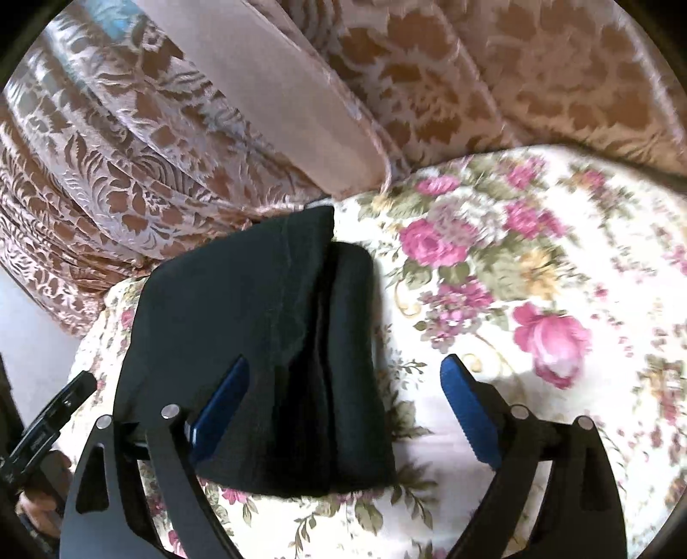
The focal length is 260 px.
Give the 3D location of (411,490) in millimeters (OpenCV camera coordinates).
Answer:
(41, 122, 122)

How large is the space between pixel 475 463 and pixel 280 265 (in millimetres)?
183

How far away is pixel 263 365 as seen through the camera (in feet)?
0.462

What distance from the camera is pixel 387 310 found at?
20.5cm

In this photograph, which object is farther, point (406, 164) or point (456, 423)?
point (406, 164)

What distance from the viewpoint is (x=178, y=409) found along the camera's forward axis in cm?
6.9

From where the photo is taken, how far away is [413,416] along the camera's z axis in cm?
15.2

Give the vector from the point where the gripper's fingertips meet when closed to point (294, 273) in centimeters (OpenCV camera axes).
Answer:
(-3.3, -4.7, 4.4)

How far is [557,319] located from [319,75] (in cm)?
26.6

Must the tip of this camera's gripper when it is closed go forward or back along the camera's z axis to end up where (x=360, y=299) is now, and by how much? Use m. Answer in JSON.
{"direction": "forward", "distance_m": 0.044}

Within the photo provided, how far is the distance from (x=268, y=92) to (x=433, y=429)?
0.299m

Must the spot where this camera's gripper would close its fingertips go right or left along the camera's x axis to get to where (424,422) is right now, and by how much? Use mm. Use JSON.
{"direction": "right", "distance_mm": 51}

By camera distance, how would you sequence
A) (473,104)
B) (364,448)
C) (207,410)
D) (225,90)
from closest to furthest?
(207,410) → (364,448) → (225,90) → (473,104)

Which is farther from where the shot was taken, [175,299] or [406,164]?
[406,164]

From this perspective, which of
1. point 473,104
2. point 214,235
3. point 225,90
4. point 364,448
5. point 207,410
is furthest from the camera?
point 214,235

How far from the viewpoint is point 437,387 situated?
15.7cm

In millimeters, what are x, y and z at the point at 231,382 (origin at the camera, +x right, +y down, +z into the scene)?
(-44, 37, 92)

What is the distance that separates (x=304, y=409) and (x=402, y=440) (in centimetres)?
7.0

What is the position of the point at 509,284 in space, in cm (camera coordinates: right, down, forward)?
(12.8, -0.4, 17.4)

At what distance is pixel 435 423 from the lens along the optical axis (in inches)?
5.64

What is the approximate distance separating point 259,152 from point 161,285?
0.691ft

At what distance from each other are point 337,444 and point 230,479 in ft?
0.211

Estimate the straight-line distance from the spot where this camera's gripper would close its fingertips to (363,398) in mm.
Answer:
23

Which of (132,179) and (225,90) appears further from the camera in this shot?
(132,179)

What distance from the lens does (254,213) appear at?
1.105 feet

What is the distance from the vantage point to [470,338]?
166mm

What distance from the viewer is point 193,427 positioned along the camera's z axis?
0.064 meters
